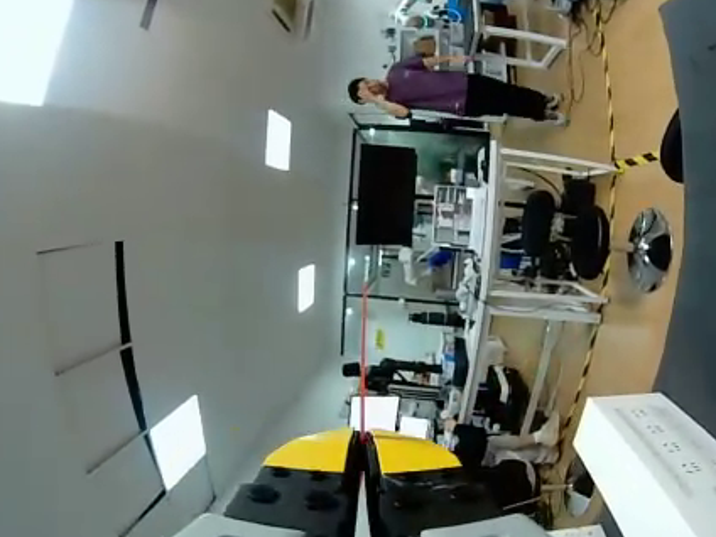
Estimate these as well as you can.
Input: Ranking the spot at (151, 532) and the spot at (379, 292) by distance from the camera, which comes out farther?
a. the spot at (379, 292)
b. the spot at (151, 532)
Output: a. the spot at (379, 292)
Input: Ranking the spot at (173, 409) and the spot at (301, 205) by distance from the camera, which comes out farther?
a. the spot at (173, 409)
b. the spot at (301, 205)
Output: b. the spot at (301, 205)
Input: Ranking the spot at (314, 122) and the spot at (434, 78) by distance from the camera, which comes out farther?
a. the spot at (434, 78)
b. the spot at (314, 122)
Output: b. the spot at (314, 122)
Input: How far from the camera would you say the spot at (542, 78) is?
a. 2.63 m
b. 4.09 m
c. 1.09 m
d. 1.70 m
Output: a. 2.63 m
